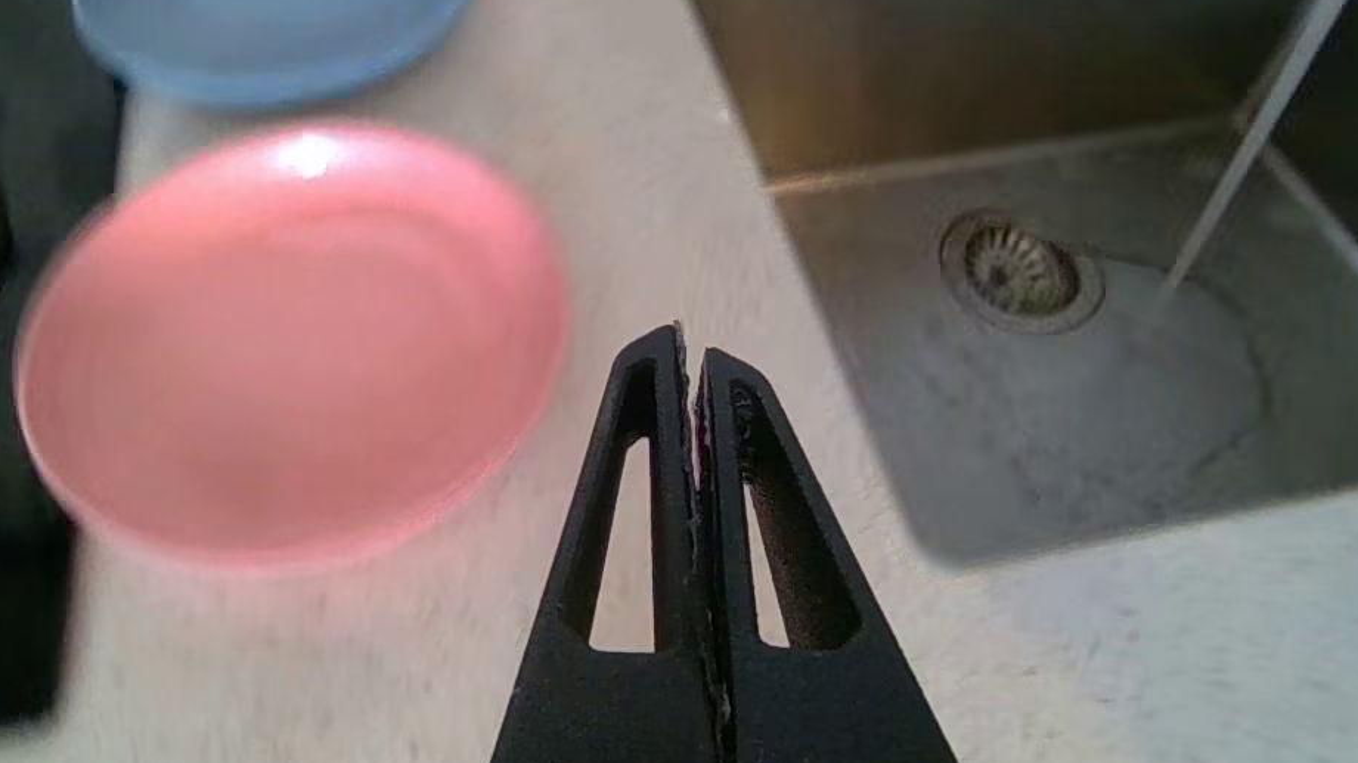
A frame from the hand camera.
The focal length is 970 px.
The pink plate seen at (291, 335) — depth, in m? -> 0.387 m
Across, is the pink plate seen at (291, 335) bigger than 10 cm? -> Yes
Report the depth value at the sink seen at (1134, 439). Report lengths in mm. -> 618 mm
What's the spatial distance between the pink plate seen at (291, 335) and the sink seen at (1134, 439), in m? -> 0.524 m
